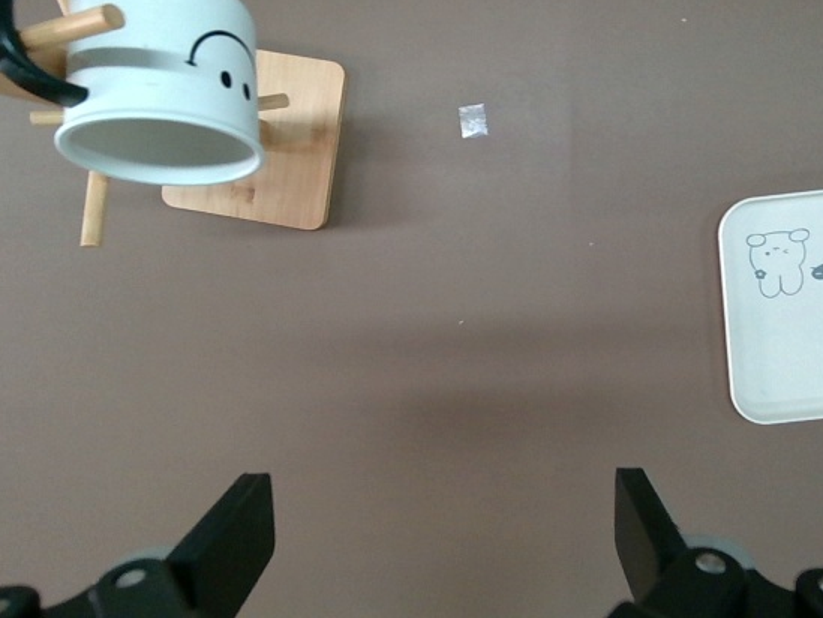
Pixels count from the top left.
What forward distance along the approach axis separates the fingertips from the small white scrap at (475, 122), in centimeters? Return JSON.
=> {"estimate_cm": 40.0}
